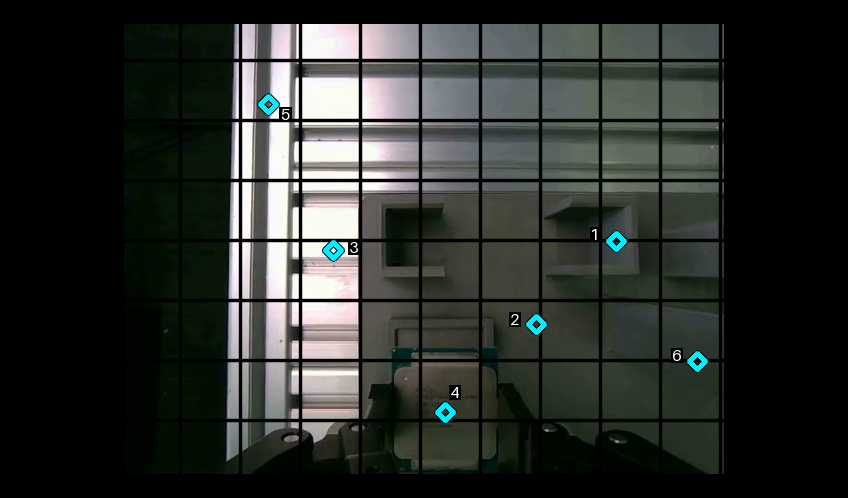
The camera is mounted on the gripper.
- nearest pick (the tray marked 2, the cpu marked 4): The cpu.
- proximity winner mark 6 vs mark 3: Mark 6.
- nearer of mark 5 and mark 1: Mark 1.
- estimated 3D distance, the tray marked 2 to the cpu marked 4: 89 millimeters.
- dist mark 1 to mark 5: 214 millimeters.
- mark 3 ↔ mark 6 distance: 184 millimeters.
